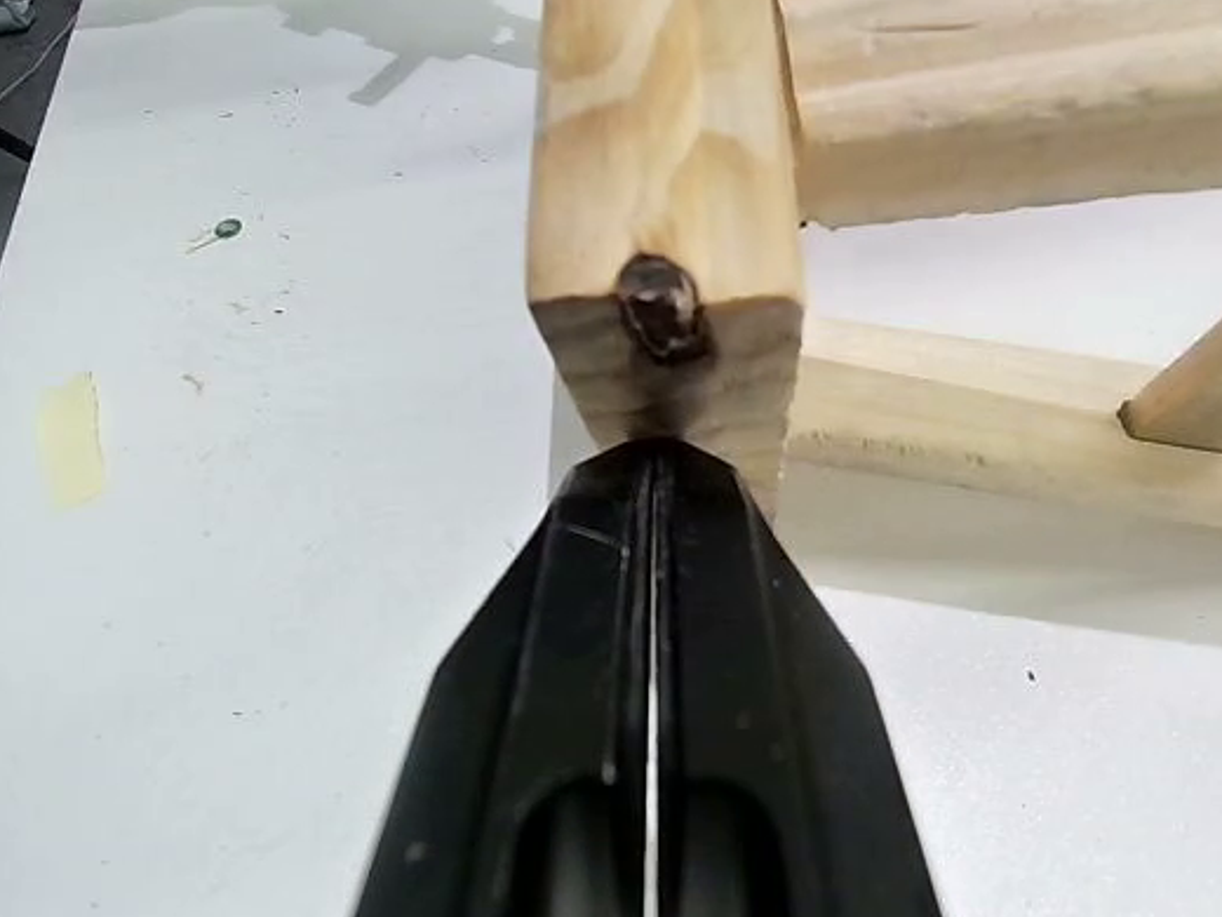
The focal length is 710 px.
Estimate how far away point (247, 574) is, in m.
0.195
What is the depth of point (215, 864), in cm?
15.8
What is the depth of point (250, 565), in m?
0.196
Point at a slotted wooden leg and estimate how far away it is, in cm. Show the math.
Location: (661, 205)
Edges: (534, 156), (790, 156)
Size in the image = 790 − 534 = 256 px
True size ≈ 2.9 cm
Distance = focal length × true size ÷ size in the image = 710 × 2.9 ÷ 256 = 8.0 cm
